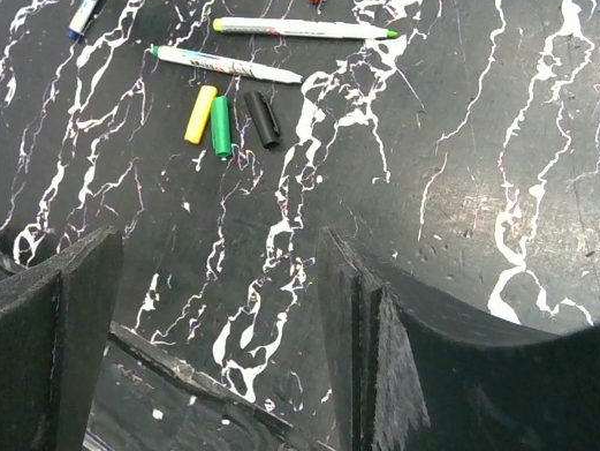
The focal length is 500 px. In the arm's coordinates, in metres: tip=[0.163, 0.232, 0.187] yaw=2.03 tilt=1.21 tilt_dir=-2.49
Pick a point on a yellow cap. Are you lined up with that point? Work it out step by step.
Yellow cap: pixel (209, 92)
Where the gripper would land, going straight down: (357, 280)
Offset right in the image ≈ -0.094 m
Offset up in the image ≈ 0.136 m
Image right, in the arm's axes = (cos(yaw), sin(yaw)) = (cos(2.03), sin(2.03)) = (-0.443, 0.896)
Image up, in the arm's axes = (-sin(yaw), cos(yaw)) = (-0.896, -0.443)
Move = offset right × image right + offset up × image up = -0.094 × (-0.443, 0.896) + 0.136 × (-0.896, -0.443) = (-0.080, -0.144) m
New position = tip + move = (0.163, 0.232) + (-0.080, -0.144) = (0.083, 0.088) m
Distance to move = √((-0.080)² + (-0.144)²) = 0.165 m
Lined up (within 0.02 m)? 0.165 ≥ 0.02, so no
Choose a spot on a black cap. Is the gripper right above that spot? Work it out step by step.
Black cap: pixel (259, 107)
Where the gripper would land, going straight down: (357, 280)
Offset right in the image ≈ -0.055 m
Offset up in the image ≈ 0.116 m
Image right, in the arm's axes = (cos(yaw), sin(yaw)) = (cos(2.03), sin(2.03)) = (-0.443, 0.896)
Image up, in the arm's axes = (-sin(yaw), cos(yaw)) = (-0.896, -0.443)
Move = offset right × image right + offset up × image up = -0.055 × (-0.443, 0.896) + 0.116 × (-0.896, -0.443) = (-0.080, -0.101) m
New position = tip + move = (0.163, 0.232) + (-0.080, -0.101) = (0.083, 0.131) m
Distance to move = √((-0.080)² + (-0.101)²) = 0.129 m
Lined up (within 0.02 m)? 0.129 ≥ 0.02, so no
